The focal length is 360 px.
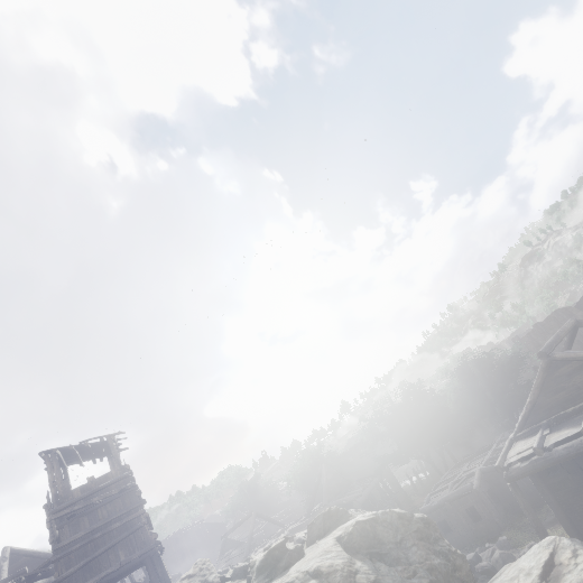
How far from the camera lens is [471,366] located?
34.3 meters

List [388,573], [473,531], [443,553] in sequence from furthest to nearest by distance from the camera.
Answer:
[473,531] > [443,553] > [388,573]

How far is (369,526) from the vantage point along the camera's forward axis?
9121mm

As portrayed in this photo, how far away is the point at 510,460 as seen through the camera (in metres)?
16.1

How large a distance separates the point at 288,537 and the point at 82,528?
9.46m

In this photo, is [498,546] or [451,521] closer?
[498,546]

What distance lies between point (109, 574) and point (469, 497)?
20553 mm

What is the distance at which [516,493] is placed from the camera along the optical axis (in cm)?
1551

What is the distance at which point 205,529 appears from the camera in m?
65.6

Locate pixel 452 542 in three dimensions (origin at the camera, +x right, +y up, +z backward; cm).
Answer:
(1077, -1685, -2220)

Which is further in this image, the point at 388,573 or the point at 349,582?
the point at 388,573

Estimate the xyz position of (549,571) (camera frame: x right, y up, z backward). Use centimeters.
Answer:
(924, -1005, -1163)

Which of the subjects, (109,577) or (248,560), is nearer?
(109,577)

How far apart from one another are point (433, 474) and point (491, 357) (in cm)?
2111

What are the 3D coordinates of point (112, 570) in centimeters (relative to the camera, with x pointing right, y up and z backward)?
(-734, -1159, -1434)

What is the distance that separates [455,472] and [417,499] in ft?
59.7

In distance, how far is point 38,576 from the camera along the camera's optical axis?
18928 mm

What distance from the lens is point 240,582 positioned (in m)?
9.93

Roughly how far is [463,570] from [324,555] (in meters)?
4.06

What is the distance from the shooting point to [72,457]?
60.7 ft

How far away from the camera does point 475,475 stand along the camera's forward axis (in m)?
22.9

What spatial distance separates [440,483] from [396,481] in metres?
20.3

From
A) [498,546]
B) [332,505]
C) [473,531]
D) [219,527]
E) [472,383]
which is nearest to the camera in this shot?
[498,546]
